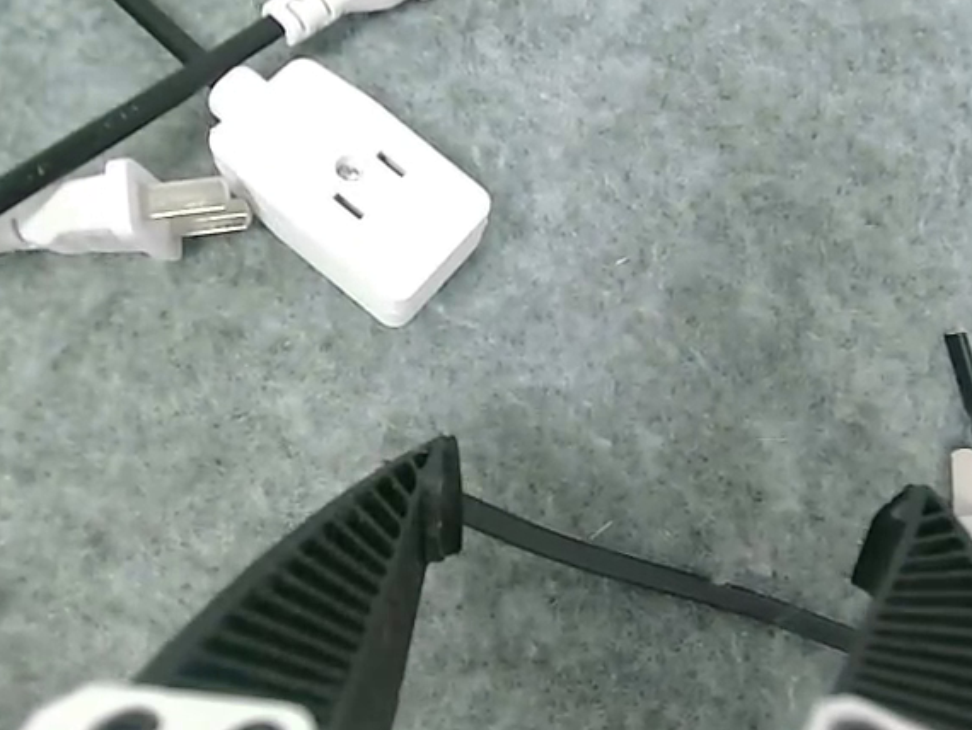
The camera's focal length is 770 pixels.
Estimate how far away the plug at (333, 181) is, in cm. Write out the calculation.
True size ~ 3.3 cm
Edges: (284, 241), (389, 113)
Size in the image = sqrt((389 - 284)**2 + (241 - 113)**2) = 166 px
Depth = focal length * true size / size in the image = 770 * 3.3 / 166 = 15.3 cm
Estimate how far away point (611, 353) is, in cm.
17.4
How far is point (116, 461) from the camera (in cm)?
14.8
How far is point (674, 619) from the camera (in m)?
0.166
